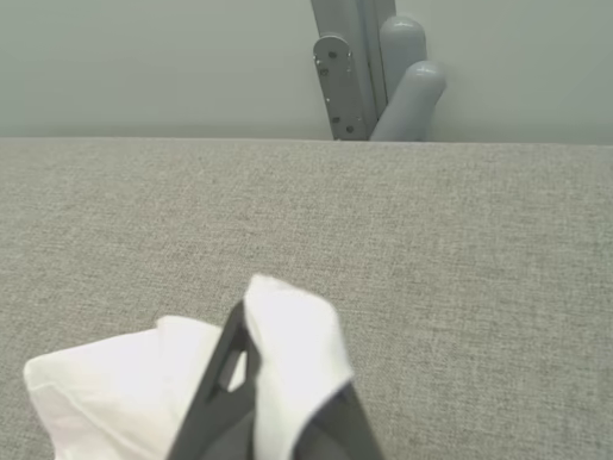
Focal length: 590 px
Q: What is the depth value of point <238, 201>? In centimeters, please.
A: 25.2 cm
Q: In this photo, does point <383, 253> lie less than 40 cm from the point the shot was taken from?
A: Yep
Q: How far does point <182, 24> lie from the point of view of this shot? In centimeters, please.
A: 49.4 cm
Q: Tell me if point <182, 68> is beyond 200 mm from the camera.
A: Yep
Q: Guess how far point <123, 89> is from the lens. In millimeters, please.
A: 576 mm
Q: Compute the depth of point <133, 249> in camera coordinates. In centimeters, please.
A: 24.2 cm
